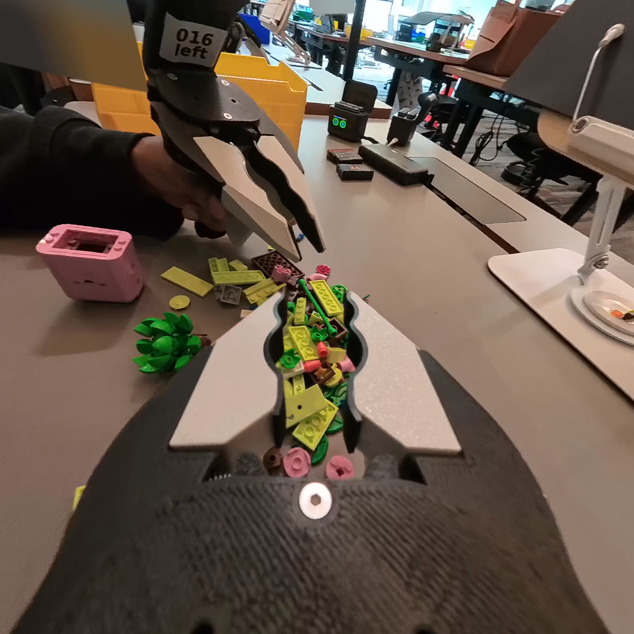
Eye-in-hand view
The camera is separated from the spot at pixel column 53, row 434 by 15 cm.
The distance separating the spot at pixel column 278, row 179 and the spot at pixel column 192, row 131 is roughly 6 cm.
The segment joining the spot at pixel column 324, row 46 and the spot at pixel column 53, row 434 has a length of 506 cm.
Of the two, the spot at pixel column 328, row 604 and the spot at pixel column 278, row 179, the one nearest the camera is the spot at pixel column 328, row 604.
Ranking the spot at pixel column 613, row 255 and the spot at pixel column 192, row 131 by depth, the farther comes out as the spot at pixel column 613, row 255.
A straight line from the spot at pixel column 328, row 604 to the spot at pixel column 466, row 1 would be 719 cm long.
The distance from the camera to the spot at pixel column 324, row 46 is 358 cm.
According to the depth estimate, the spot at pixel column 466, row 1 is 435 cm from the camera.
